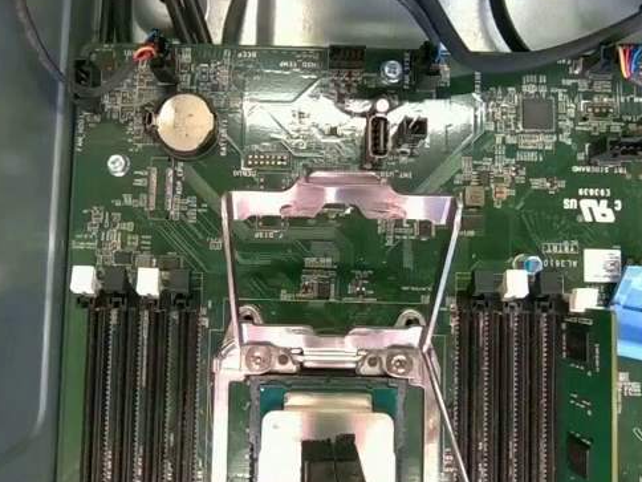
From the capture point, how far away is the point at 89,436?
0.557 ft

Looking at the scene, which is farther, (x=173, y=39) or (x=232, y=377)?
(x=173, y=39)

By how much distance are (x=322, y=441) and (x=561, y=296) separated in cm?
9.0

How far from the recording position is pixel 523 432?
0.17m

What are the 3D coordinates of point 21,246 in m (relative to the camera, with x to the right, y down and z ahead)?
(-0.089, 0.002, 0.152)

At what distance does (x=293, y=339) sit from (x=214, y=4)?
0.433ft

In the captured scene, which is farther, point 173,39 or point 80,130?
point 173,39

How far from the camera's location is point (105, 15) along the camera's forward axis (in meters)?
0.20

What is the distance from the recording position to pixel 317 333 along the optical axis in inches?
6.80

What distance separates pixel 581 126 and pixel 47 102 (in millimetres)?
181

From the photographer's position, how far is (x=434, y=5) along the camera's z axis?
5.82 inches

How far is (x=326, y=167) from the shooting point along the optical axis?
0.18m

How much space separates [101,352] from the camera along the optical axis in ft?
0.56

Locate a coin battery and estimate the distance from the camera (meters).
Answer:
(181, 124), 0.176 meters

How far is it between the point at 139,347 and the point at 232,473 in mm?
52

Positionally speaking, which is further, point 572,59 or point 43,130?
point 572,59

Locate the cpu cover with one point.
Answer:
(336, 199)

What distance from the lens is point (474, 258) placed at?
18.2cm

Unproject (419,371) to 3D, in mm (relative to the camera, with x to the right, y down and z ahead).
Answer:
(33, 43, 175)
